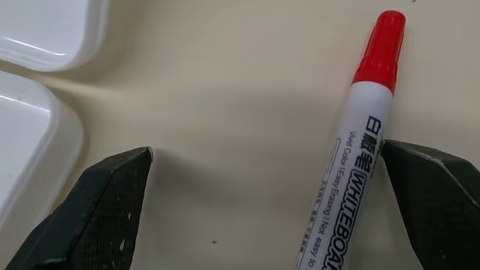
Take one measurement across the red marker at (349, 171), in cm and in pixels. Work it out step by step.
True size ≈ 1.2 cm
Endpoints: (328, 164), (370, 178)
Size in pixels = √((370 − 328)² + (178 − 164)²) = 44 px
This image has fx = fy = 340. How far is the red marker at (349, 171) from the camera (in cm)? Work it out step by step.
Distance = focal length × true size / size in pixels = 340 × 1.2 / 44 = 9.3 cm
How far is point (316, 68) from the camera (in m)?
0.11
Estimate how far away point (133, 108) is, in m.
0.11
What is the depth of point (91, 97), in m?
0.11
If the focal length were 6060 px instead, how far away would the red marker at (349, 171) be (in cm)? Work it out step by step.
Distance = focal length × true size / size in pixels = 6060 × 1.2 / 44 = 165.3 cm
